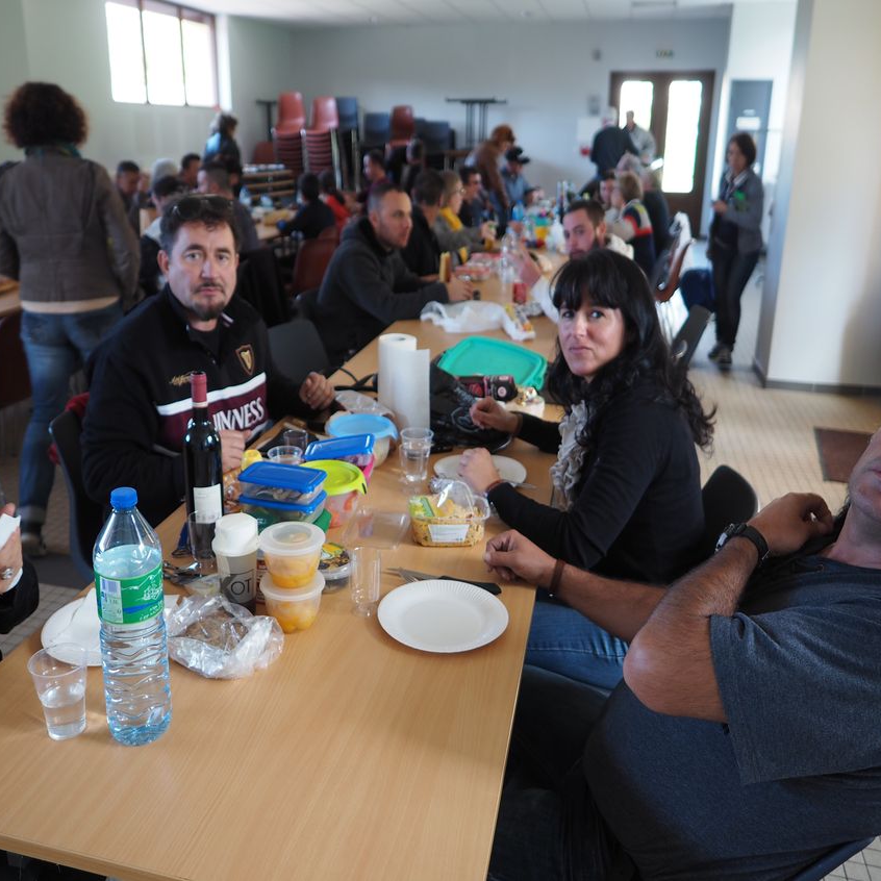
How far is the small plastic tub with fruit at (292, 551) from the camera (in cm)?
139.1
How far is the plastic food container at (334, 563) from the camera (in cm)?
156.7
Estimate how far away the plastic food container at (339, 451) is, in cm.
193.7
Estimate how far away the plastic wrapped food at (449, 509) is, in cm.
173.7
